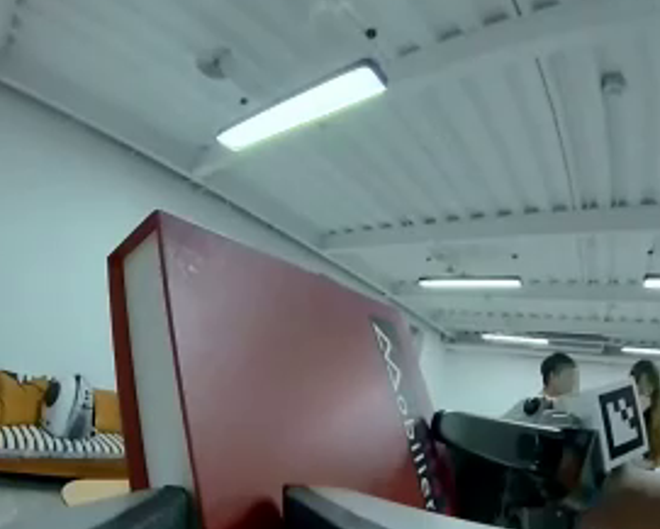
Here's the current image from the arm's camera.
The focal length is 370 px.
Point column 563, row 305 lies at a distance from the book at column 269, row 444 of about 5.71 metres.
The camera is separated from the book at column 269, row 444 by 0.11 metres.
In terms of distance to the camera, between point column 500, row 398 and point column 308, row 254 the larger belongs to point column 500, row 398.
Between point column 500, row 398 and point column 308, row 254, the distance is 4.03 metres.
